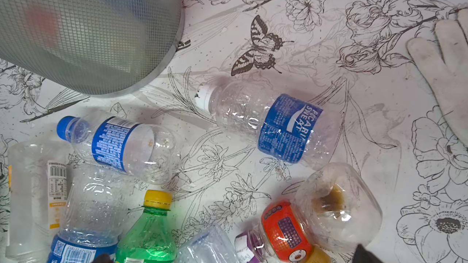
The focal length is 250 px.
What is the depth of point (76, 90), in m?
0.34
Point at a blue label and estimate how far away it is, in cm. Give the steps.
Location: (291, 116)
Edge pixels: (266, 118), (309, 137)
Apparent size = sqrt((309 - 266)^2 + (137 - 118)^2) = 47 px
Actual size: about 4.5 cm
Depth = focal length * actual size / apparent size = 250 * 4.5 / 47 = 23.9 cm
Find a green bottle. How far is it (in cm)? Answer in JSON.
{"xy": [145, 255], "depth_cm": 24.3}
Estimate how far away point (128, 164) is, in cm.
26.8
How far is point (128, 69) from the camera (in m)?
0.31
